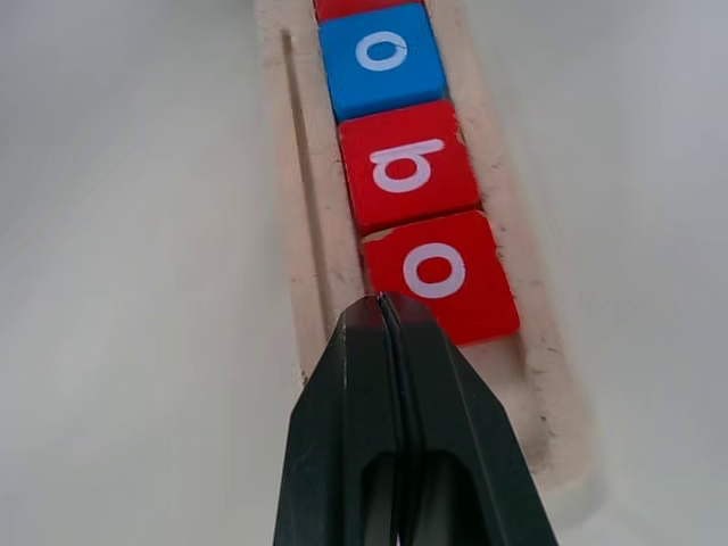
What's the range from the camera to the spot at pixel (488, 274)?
The spot at pixel (488, 274) sits about 105 mm away.

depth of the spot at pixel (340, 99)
Approximately 122 mm.

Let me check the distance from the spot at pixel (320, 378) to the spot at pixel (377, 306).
Somewhere around 22 mm.

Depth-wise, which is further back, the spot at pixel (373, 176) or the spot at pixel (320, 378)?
The more distant is the spot at pixel (373, 176).

